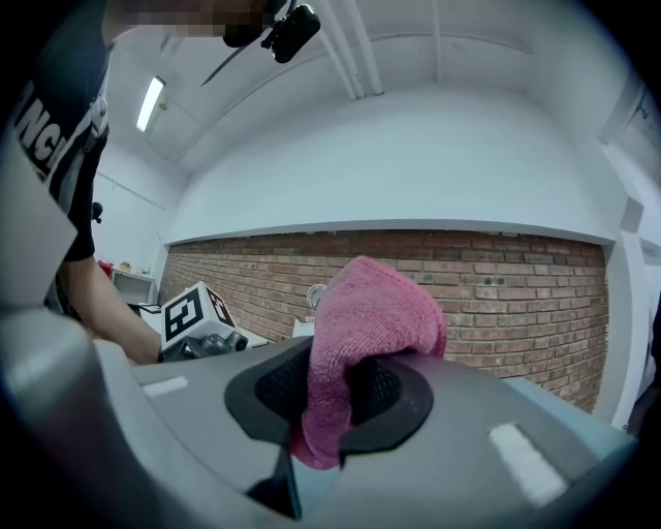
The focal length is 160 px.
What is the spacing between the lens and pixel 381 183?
2.356 ft

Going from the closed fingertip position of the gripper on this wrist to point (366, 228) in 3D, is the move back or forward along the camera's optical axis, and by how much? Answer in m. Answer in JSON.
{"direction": "forward", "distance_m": 0.658}

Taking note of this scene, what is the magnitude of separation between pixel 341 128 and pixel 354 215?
0.88 m

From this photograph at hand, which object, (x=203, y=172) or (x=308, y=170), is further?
(x=203, y=172)

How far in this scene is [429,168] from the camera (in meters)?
0.64

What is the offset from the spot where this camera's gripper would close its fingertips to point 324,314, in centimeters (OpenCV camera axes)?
(0.1, -2.0, -1.2)

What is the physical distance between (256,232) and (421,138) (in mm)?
1255

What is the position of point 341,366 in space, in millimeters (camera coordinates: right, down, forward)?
(4, 56, 74)

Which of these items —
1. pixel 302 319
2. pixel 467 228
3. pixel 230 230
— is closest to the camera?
pixel 467 228

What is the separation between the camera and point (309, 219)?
0.82 meters

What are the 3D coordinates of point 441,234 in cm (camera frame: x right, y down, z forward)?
(52.1, -13.2, 66.5)

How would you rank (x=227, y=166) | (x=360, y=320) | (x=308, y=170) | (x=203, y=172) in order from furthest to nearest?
1. (x=203, y=172)
2. (x=227, y=166)
3. (x=308, y=170)
4. (x=360, y=320)

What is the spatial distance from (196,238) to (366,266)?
2154 millimetres

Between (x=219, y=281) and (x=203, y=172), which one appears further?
(x=203, y=172)

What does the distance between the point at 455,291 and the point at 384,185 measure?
1.961 ft

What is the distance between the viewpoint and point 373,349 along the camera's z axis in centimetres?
7.2

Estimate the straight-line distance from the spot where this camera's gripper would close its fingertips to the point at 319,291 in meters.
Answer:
0.54

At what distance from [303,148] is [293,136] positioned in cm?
33.5

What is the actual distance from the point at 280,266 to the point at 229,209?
0.85 meters

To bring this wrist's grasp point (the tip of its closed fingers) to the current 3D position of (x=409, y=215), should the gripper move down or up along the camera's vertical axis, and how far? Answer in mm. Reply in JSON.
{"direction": "up", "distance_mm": 249}

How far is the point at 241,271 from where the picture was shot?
1.15 metres

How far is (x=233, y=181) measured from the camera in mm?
1426

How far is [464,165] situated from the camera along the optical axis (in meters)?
0.58

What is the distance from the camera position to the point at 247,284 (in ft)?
3.52

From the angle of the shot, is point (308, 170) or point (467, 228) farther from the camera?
point (308, 170)

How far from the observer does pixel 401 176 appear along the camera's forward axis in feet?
2.26

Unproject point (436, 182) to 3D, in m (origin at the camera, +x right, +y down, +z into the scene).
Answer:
(0.480, -0.371, 0.611)
